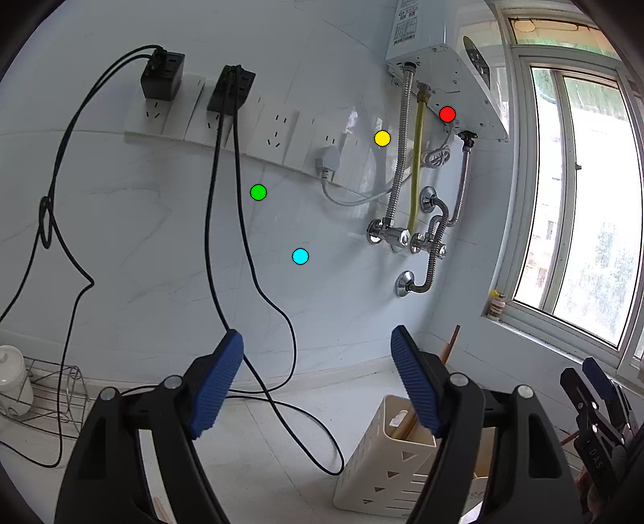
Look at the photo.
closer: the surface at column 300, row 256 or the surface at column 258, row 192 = The surface at column 258, row 192.
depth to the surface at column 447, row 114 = 43.2cm.
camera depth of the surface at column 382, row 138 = 40.4cm.
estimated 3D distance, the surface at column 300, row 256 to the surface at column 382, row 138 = 27.0cm.
